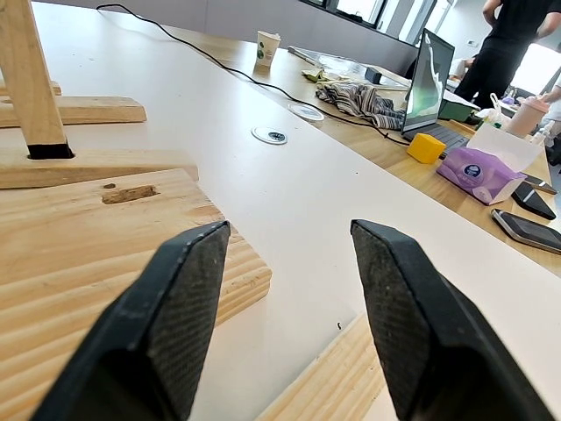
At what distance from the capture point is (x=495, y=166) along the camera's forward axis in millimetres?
499

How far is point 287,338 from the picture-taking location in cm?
17.9

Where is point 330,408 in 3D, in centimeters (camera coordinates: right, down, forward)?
(2.3, 9.7, 13.6)

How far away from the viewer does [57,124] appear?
204 millimetres

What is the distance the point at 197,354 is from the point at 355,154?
0.451 metres

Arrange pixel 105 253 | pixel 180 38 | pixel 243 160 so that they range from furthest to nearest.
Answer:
pixel 180 38 > pixel 243 160 > pixel 105 253

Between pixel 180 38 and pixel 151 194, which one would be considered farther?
pixel 180 38

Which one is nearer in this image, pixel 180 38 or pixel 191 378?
pixel 191 378

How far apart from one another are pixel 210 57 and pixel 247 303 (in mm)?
764

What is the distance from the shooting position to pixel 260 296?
0.194 metres

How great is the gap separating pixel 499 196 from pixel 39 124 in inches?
26.02

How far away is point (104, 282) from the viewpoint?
0.482 ft

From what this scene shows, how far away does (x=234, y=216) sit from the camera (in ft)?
0.846

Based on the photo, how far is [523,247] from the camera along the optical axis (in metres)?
0.425

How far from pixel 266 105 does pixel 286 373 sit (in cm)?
49.5

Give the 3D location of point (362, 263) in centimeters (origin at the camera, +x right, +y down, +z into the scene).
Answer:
(2.7, 1.6, 9.4)

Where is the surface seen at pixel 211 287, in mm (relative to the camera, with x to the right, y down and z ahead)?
(-24, 22, 86)

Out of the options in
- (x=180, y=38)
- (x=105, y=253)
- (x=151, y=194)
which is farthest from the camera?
(x=180, y=38)

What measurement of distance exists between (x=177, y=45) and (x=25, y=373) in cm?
80.2

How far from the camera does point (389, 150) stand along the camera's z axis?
0.608 meters

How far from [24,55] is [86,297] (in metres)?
0.167

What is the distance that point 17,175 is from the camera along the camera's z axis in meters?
0.201

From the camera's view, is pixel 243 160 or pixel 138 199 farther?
pixel 243 160
